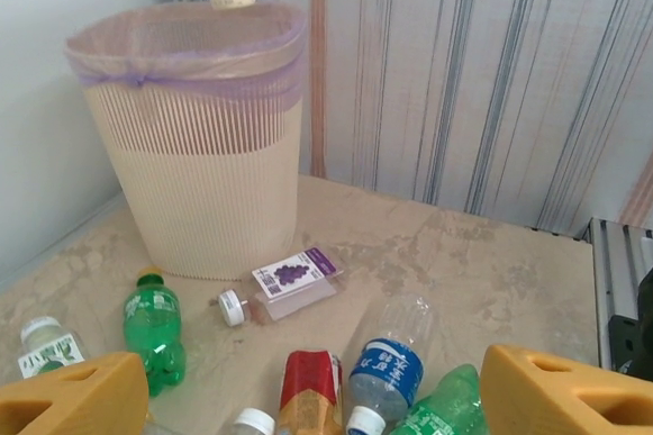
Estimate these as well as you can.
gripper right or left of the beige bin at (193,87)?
Right.

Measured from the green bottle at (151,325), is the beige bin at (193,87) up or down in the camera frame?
Up.

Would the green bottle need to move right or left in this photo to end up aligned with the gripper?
Right.

